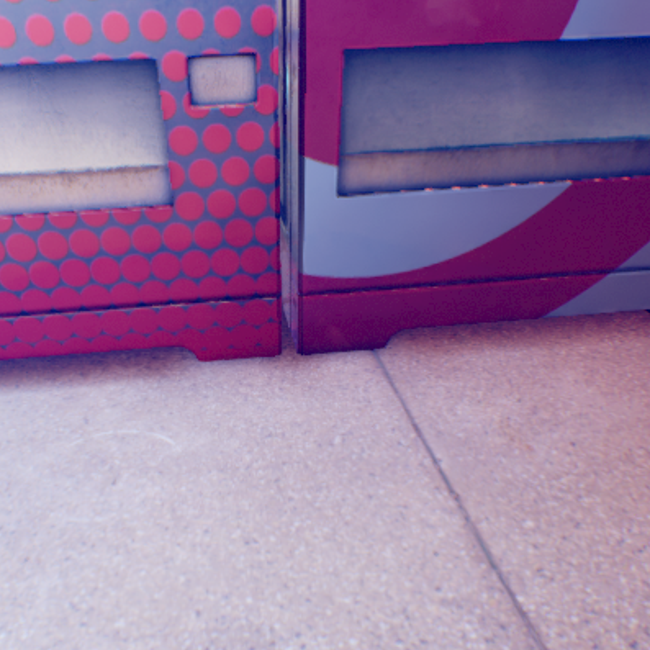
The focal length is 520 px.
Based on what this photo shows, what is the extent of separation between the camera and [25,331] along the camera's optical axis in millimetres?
1057

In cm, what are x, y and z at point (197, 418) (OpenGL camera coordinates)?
(-26, -19, -102)

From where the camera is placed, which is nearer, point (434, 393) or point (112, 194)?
point (112, 194)

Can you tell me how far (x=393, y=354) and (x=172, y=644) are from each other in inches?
30.6

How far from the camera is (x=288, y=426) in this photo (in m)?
1.01

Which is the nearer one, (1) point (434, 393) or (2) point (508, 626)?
(2) point (508, 626)

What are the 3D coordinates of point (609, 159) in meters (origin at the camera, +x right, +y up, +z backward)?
(0.57, 0.34, -1.17)

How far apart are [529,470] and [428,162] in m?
0.61

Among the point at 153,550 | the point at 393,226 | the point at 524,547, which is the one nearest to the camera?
the point at 153,550

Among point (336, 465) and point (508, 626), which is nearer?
point (508, 626)

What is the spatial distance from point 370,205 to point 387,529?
2.02ft

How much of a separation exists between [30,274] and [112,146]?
1.02 feet

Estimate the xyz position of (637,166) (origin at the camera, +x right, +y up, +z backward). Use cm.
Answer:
(64, 33, -119)

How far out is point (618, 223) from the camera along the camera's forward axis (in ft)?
4.06

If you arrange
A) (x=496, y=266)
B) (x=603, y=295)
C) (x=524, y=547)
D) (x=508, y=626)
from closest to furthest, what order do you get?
(x=508, y=626) → (x=524, y=547) → (x=496, y=266) → (x=603, y=295)

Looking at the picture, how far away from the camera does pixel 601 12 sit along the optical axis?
101 cm

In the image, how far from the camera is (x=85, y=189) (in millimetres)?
961

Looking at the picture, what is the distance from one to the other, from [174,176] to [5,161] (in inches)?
12.5

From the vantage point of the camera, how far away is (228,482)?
88cm

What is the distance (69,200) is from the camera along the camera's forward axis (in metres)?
0.96

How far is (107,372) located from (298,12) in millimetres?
818

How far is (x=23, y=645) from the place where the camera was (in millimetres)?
615

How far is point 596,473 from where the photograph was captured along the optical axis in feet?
3.12
